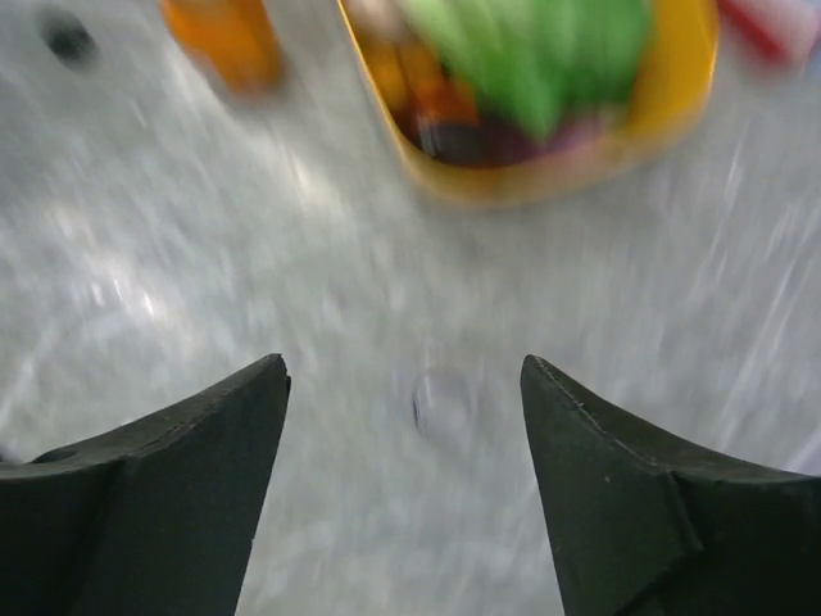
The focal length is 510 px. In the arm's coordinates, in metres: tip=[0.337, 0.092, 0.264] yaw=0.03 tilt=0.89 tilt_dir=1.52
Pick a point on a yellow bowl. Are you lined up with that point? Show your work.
Yellow bowl: pixel (674, 82)
Where the gripper would land if lowered vertically: (387, 333)
Offset right in the picture: about 0.177 m
Offset up in the picture: about 0.160 m
Picture right, in the arm's axes = (cos(yaw), sin(yaw)) = (cos(0.03), sin(0.03)) = (1.000, 0.030)
Picture up, in the arm's axes = (-sin(yaw), cos(yaw)) = (-0.030, 1.000)
Move = offset right * picture right + offset up * picture up = 0.177 * (1.000, 0.030) + 0.160 * (-0.030, 1.000) = (0.172, 0.165) m
Goal = tip + move = (0.337, 0.092) + (0.172, 0.165) = (0.509, 0.257) m
Distance to move = sqrt(0.172^2 + 0.165^2) = 0.238 m
Lined up (within 0.02 m)? 0.238 >= 0.02, so no
